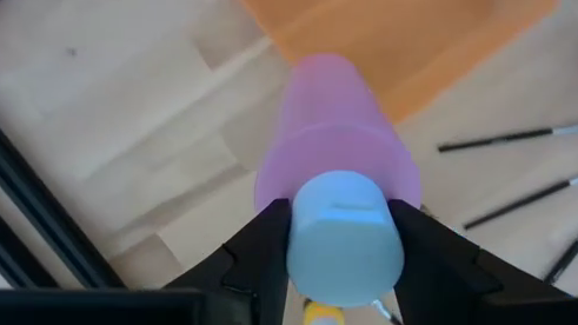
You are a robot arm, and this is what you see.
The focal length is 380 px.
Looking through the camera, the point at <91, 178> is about 0.357 metres away.
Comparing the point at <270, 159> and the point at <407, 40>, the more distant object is the point at <407, 40>.
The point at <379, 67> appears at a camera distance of 0.330 metres.
